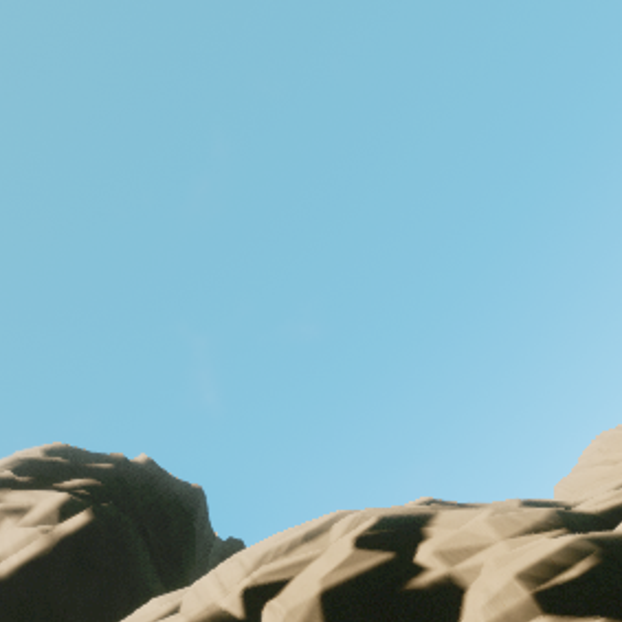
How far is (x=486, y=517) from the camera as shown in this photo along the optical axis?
44.9ft

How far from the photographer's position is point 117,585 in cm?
3129

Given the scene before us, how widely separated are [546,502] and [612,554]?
187 inches

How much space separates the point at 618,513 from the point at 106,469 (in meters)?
36.2

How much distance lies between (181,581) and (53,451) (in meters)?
12.8

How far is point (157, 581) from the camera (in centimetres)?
3471

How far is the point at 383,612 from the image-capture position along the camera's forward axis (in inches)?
486

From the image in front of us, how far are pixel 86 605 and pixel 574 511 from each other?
23.7 m

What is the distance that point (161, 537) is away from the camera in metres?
42.0

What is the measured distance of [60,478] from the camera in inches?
1701

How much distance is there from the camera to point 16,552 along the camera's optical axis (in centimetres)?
3044

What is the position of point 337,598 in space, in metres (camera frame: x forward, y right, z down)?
(12.71, 0.49, 5.56)

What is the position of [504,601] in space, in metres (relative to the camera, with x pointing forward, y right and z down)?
(10.94, 3.28, 4.93)

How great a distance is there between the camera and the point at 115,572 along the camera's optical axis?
31.6 meters

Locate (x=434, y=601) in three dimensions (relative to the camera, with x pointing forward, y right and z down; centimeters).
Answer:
(1247, 234, 556)

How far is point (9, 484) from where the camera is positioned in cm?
3790
